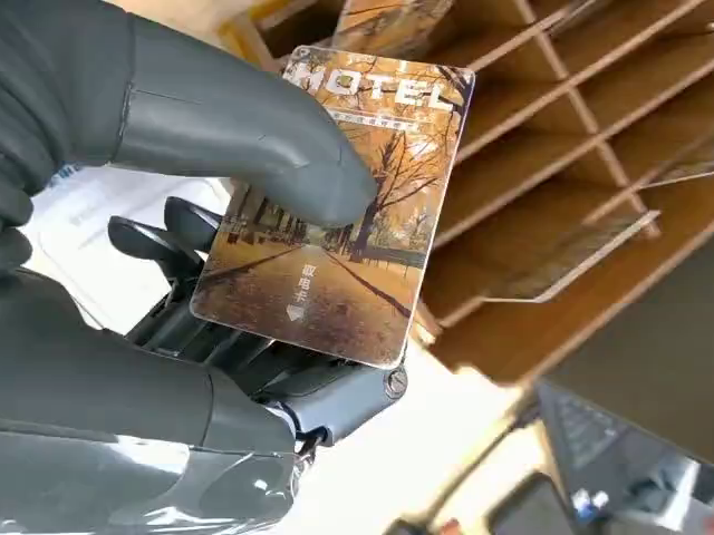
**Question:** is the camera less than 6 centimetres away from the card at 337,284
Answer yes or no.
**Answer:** no

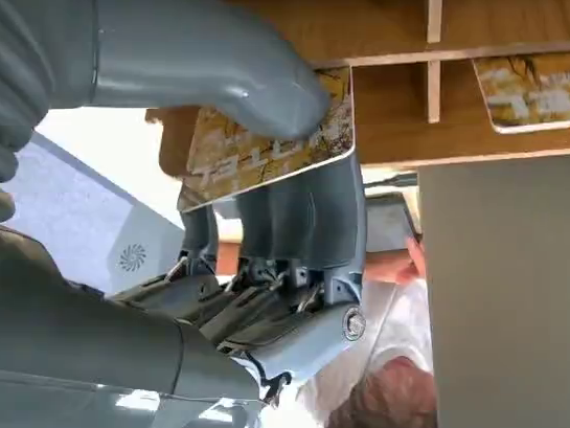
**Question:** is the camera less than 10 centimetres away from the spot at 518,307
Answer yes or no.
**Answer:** no

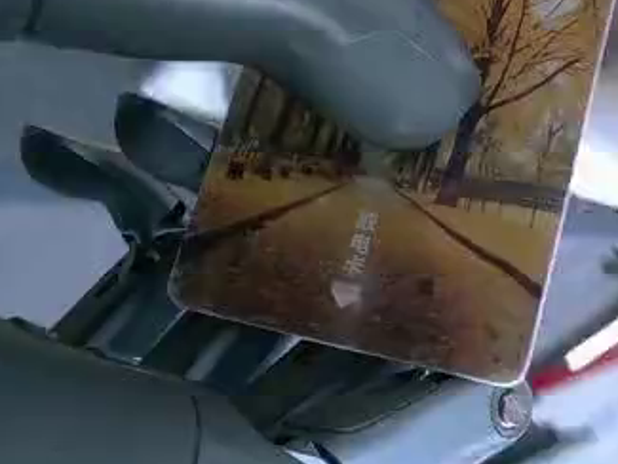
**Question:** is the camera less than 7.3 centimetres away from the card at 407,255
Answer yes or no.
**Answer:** no

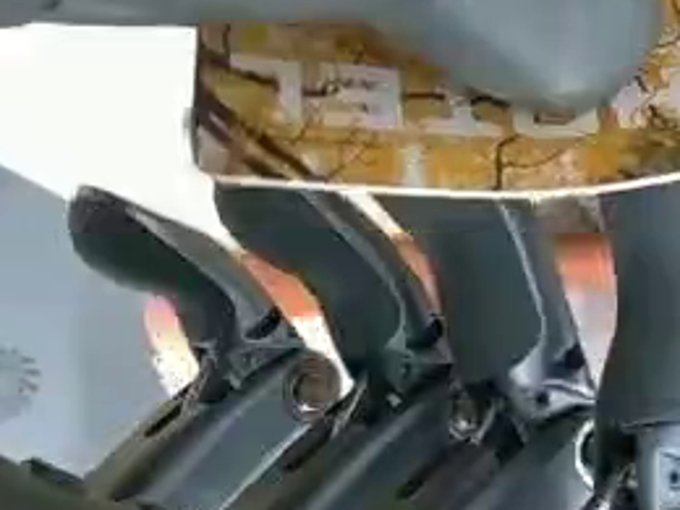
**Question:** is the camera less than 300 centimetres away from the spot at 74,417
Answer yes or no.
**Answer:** yes

